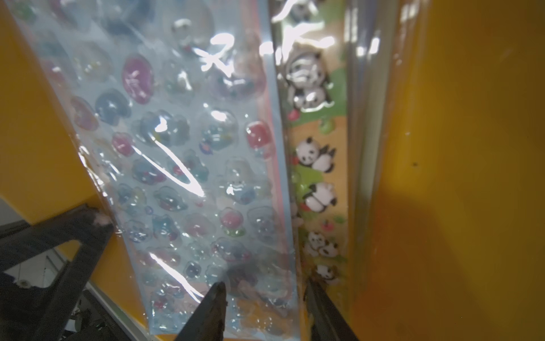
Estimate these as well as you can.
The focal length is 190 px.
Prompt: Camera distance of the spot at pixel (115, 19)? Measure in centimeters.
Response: Approximately 6.1cm.

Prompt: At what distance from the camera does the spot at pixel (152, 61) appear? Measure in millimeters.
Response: The spot at pixel (152, 61) sits about 64mm away.

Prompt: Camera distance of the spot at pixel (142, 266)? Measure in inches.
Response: The depth is 4.7in.

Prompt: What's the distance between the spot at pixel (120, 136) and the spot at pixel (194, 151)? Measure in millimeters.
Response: Estimated: 33mm.

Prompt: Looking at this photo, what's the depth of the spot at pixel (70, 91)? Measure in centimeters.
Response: 7.5cm from the camera.

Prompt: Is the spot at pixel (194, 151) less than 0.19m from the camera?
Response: yep

